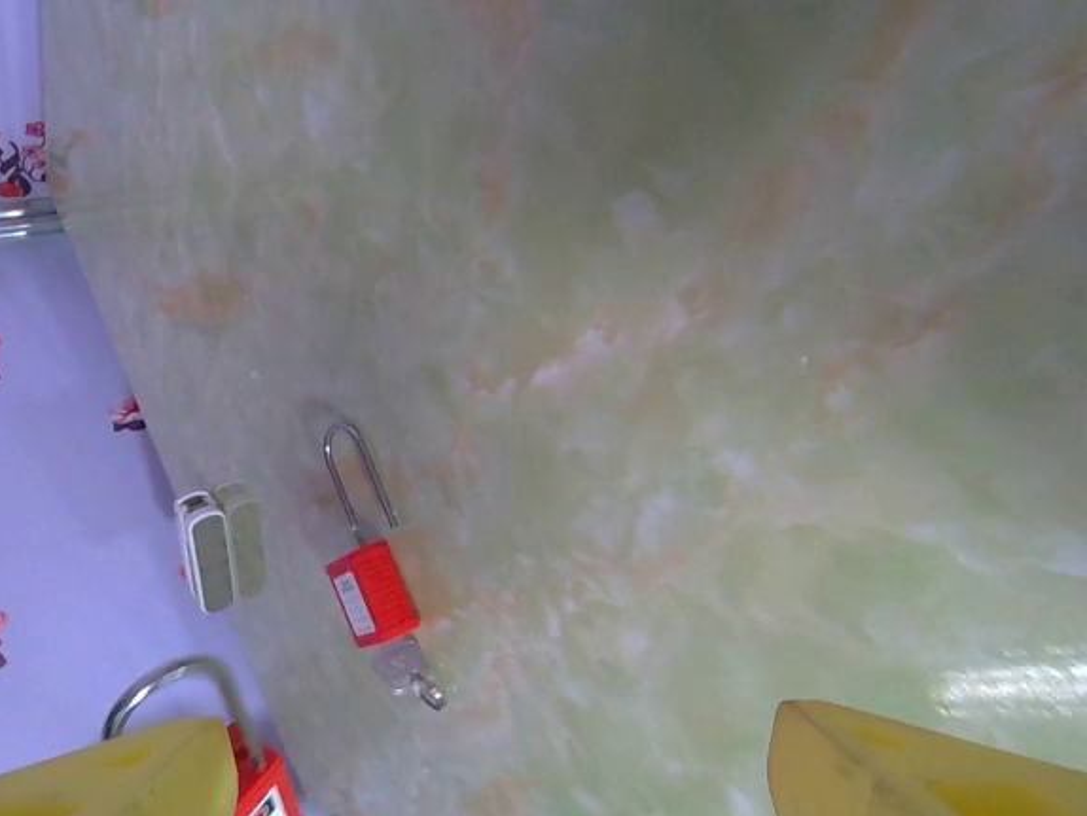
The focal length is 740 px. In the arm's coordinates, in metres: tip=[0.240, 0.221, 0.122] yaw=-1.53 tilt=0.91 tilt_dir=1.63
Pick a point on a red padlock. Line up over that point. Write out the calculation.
Red padlock: at (370, 585)
Where the gripper would land: (909, 483)
Offset right in the picture ≈ -0.207 m
Offset up in the picture ≈ -0.129 m
Picture right, in the arm's axes = (cos(yaw), sin(yaw)) = (cos(-1.53), sin(-1.53)) = (0.041, -0.999)
Picture up, in the arm's axes = (-sin(yaw), cos(yaw)) = (0.999, 0.041)
Move = offset right * picture right + offset up * picture up = -0.207 * (0.041, -0.999) + (-0.129) * (0.999, 0.041) = (-0.137, 0.202) m
Target = tip + move = (0.240, 0.221) + (-0.137, 0.202) = (0.103, 0.423) m
Length of the move = sqrt((-0.137)^2 + 0.202^2) = 0.244 m
Already lined up (within 0.02 m)? 0.244 >= 0.02, so no
